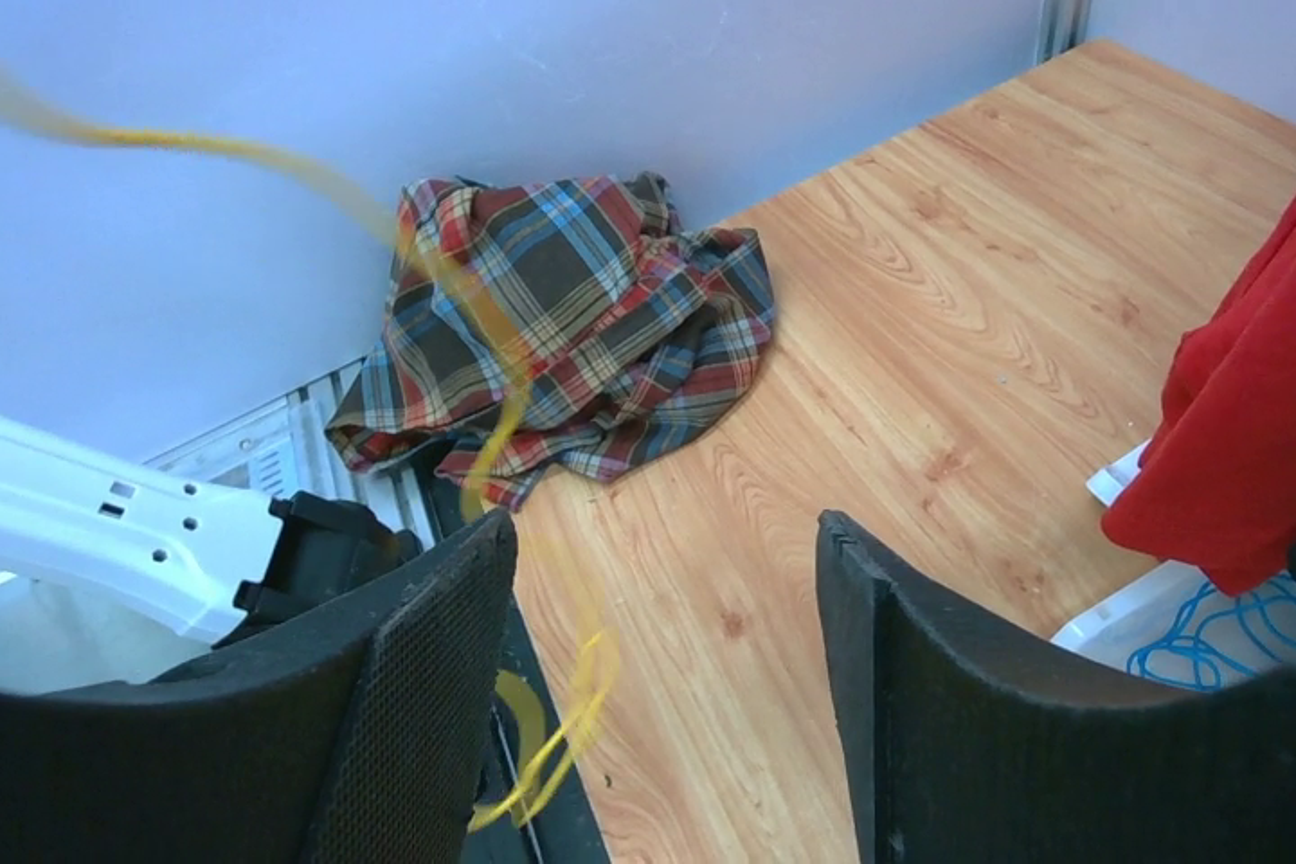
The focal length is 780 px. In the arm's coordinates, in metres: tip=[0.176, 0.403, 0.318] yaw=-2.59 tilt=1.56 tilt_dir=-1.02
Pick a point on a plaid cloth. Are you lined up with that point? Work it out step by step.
Plaid cloth: pixel (634, 301)
Spot straight below the gripper: (809, 856)
Gap right in the image ~ -0.079 m
Gap up in the image ~ 0.318 m
Image right, in the arm's axes = (cos(yaw), sin(yaw)) = (cos(-2.59), sin(-2.59)) = (-0.852, -0.524)
Image up, in the arm's axes = (-sin(yaw), cos(yaw)) = (0.524, -0.852)
Move = gap right * image right + gap up * image up = -0.079 * (-0.852, -0.524) + 0.318 * (0.524, -0.852) = (0.234, -0.230) m
New position = tip + move = (0.176, 0.403) + (0.234, -0.230) = (0.410, 0.173) m
Length of the move = sqrt(0.234**2 + (-0.230)**2) = 0.328 m
Lined up (within 0.02 m)? 0.328 >= 0.02, so no
